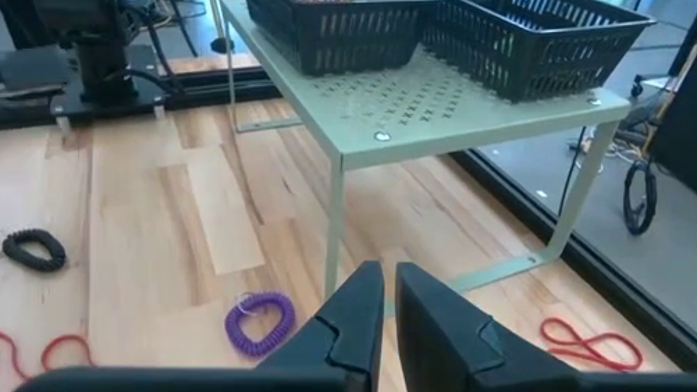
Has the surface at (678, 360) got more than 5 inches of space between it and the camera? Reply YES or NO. YES
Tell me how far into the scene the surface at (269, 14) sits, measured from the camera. 13.6 inches
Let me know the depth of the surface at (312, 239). 16.1 inches
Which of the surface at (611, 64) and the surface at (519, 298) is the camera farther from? the surface at (519, 298)
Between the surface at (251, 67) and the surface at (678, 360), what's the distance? 23.8 inches
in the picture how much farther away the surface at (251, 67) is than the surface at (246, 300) 13.0 inches
